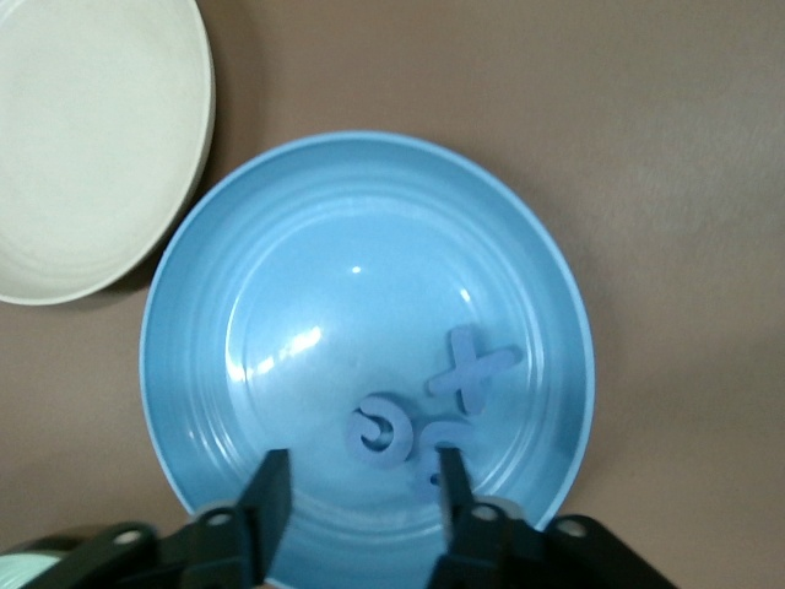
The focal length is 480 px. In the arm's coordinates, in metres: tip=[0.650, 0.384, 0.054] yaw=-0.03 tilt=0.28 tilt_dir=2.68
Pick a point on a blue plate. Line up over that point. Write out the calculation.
Blue plate: at (358, 269)
Going straight down, the gripper lands at: (397, 431)
Error right in the image ≈ -0.019 m
Error up in the image ≈ 0.072 m
Image right, in the arm's axes = (cos(yaw), sin(yaw)) = (cos(-0.03), sin(-0.03)) = (1.000, -0.030)
Image up, in the arm's axes = (-sin(yaw), cos(yaw)) = (0.030, 1.000)
Move = error right × image right + error up × image up = -0.019 × (1.000, -0.030) + 0.072 × (0.030, 1.000) = (-0.017, 0.073) m
New position = tip + move = (0.650, 0.384) + (-0.017, 0.073) = (0.633, 0.457) m
Distance to move = √((-0.017)² + 0.073²) = 0.075 m
Lined up to begin with (within 0.02 m)? 0.075 ≥ 0.02, so no
